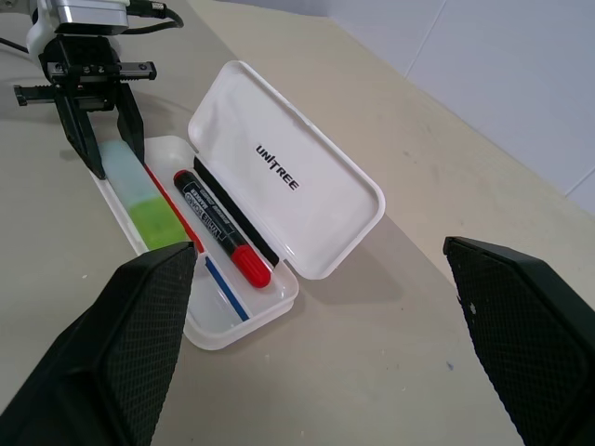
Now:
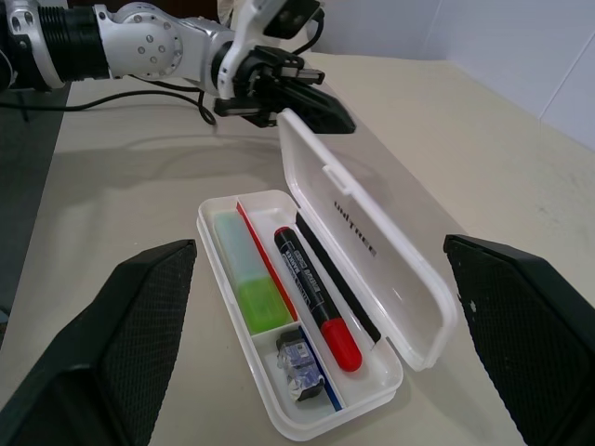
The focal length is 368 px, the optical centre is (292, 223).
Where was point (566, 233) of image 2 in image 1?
[423, 172]
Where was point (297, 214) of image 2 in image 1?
[195, 159]
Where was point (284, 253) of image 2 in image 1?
[188, 191]
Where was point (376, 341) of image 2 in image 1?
[275, 264]
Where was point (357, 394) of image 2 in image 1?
[261, 307]
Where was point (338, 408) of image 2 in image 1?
[246, 318]
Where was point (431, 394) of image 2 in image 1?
[322, 301]
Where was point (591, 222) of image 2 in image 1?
[441, 163]
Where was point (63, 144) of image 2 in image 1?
out of view
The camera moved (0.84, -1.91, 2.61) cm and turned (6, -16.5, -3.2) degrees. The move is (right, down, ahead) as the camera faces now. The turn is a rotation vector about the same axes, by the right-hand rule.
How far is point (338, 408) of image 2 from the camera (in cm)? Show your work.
Same point in image 1: (246, 318)
Lens distortion: small
Without the rotation = (246, 318) rotated by (-6, 16.5, 3.2) degrees = (346, 361)
Shift in y = 361 - 408 = -47 px
Pixels from centre = 361 - 223 = 138 px
Depth = (focal length * move down - pixels from centre * move ahead) / shift = (368 * (-1.91) - 138 * 2.61) / (-47) = (-702.88 - 360.18) / (-47) = -1063.06 / (-47) = 22.6 cm
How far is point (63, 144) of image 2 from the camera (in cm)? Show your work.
Same point in image 1: out of view, so can't triangulate
Depth by eye ~ 38.2 cm
